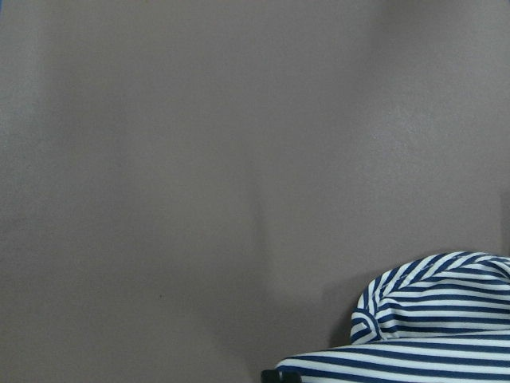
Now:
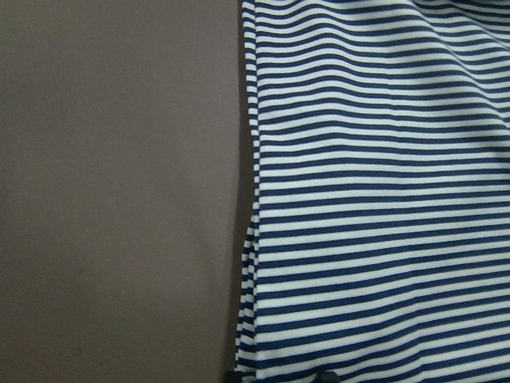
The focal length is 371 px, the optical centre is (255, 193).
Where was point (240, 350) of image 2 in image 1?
out of view
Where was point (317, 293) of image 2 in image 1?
out of view
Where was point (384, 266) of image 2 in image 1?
out of view
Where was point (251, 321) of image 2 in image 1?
out of view
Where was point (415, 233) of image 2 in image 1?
out of view
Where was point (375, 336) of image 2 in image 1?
out of view
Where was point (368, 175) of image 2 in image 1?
out of view
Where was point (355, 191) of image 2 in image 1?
out of view
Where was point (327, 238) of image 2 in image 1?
out of view
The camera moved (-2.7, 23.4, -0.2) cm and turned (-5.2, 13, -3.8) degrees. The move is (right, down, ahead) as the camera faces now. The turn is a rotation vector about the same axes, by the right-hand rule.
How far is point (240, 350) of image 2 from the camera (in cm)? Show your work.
Match in image 1: out of view, so can't triangulate
Depth ≈ 17.2 cm
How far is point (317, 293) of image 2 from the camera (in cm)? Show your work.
Match in image 1: out of view, so can't triangulate
Depth ≈ 17.7 cm
